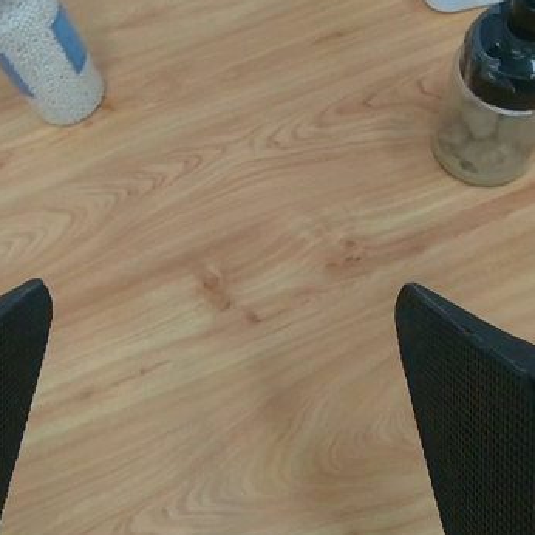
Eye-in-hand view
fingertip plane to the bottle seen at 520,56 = 17.2 cm
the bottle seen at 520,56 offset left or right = 14.6 cm right
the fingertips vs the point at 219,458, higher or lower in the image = higher
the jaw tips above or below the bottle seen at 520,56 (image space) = below
